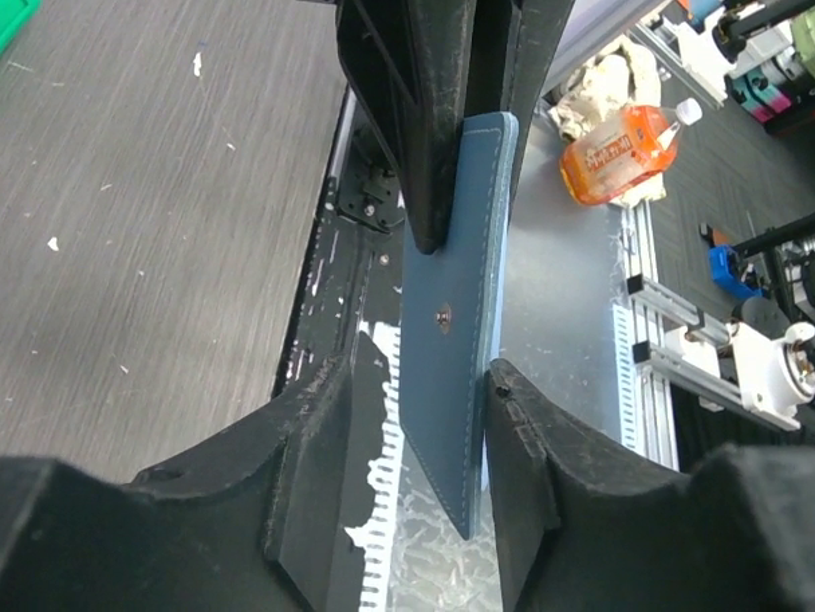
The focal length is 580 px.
**Estimate the straight-line distance from the gripper tips to the small stud at column 441, row 317. Answer in a sentence.**
The distance separating the small stud at column 441, row 317 from the fingertips is 0.015 m.

